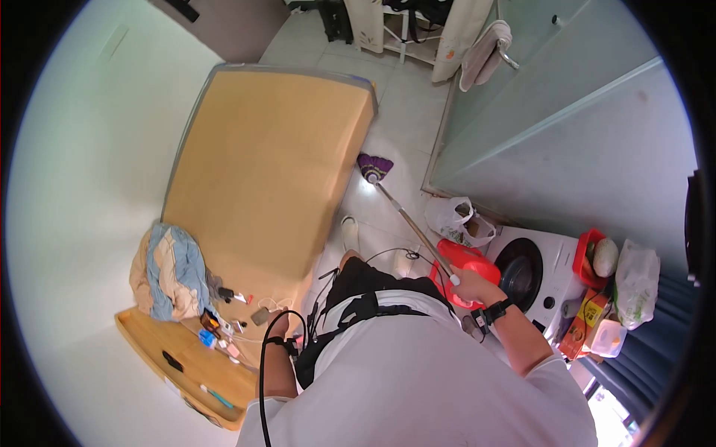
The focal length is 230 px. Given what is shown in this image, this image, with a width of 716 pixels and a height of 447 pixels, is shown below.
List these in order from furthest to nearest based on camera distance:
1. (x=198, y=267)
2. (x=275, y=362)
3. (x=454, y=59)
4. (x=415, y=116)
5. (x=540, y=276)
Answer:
(x=415, y=116) → (x=198, y=267) → (x=454, y=59) → (x=540, y=276) → (x=275, y=362)

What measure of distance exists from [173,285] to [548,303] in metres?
1.83

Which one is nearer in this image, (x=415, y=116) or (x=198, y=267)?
(x=198, y=267)

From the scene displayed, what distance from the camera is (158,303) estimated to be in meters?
0.95

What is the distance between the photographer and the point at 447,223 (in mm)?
1164

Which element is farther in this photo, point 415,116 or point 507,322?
point 415,116

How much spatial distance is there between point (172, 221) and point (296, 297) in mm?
990

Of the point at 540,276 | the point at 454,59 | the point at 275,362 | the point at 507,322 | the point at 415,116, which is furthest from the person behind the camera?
the point at 415,116

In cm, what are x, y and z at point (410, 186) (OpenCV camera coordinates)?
(34.1, -25.8, 138.6)

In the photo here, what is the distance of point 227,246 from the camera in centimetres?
110.9

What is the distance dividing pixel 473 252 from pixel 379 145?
893mm

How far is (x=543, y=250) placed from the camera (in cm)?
78.4

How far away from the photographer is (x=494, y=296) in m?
0.45

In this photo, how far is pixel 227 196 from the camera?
1070mm

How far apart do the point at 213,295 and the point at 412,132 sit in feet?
5.20

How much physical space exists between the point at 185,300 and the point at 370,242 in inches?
47.74

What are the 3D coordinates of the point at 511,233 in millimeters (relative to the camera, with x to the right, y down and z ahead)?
(902, 33, 1098)

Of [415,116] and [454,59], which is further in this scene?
[415,116]

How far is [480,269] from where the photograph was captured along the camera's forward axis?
3.169 ft

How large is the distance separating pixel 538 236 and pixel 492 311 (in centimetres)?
77.5

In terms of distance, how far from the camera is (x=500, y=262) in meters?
1.11

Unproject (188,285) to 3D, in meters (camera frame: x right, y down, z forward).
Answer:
(-0.955, 0.328, 1.020)

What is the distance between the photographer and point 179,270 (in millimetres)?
993
